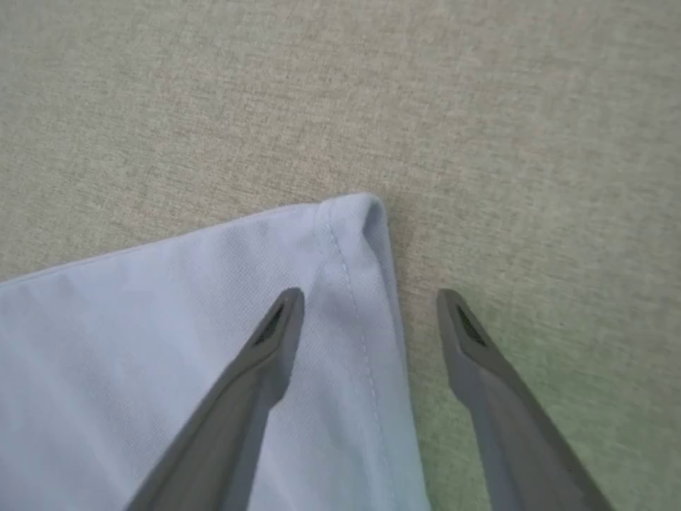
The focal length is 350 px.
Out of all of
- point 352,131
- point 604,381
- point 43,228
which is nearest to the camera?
point 604,381

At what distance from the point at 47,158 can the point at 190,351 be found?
0.127m

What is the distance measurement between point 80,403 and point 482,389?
158 millimetres

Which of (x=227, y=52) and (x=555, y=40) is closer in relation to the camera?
(x=555, y=40)

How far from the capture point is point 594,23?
0.115 metres

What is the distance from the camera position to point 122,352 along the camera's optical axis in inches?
5.63

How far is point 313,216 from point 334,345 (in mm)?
44

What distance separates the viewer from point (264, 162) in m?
0.143

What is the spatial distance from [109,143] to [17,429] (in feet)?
0.436

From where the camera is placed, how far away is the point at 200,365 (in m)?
0.130

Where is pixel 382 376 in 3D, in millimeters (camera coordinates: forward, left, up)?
(113, -14, -40)

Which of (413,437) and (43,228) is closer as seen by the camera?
(413,437)

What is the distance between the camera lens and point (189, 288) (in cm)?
13.5

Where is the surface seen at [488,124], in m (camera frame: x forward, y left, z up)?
(0.122, -0.054, 0.048)

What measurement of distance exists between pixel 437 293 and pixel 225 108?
0.382 feet

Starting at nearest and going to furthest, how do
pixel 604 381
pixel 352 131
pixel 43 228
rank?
pixel 604 381 → pixel 352 131 → pixel 43 228

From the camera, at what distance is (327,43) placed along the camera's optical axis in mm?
144

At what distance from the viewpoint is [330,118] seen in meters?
0.138

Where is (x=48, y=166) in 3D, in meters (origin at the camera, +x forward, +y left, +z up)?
(0.175, 0.140, 0.043)

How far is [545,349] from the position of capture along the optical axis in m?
0.108

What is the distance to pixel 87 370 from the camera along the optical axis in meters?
0.148

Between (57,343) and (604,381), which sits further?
(57,343)
